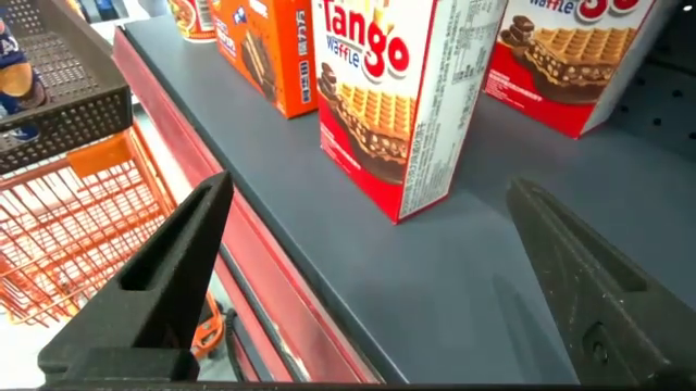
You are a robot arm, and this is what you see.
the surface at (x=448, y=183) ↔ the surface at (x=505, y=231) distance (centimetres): 5.0
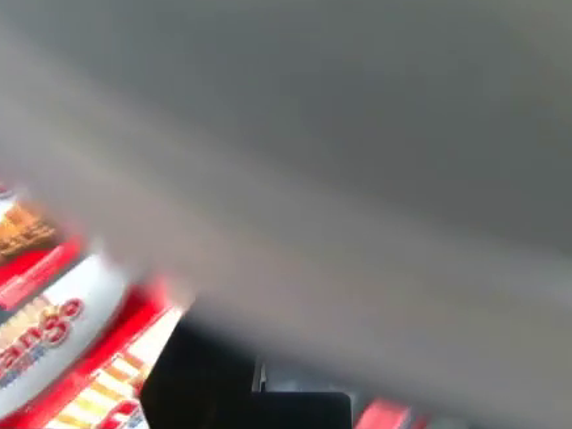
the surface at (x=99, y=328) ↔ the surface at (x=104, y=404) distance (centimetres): 2.8
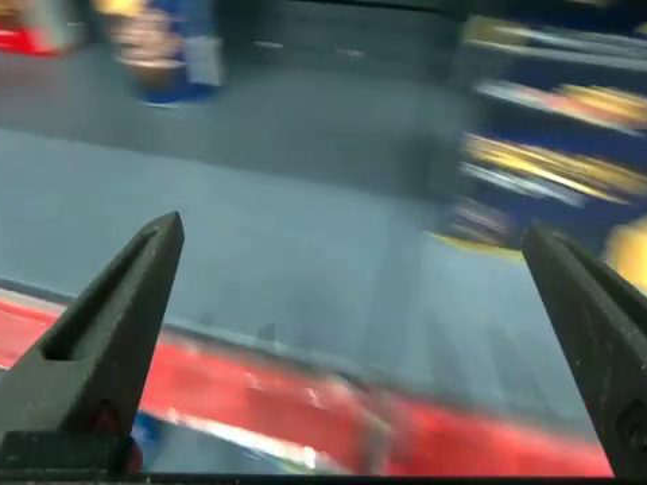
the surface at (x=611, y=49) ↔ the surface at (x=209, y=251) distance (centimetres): 21.6
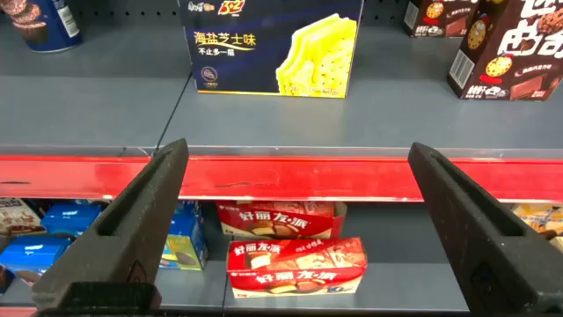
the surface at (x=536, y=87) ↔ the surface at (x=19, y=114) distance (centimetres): 54.5
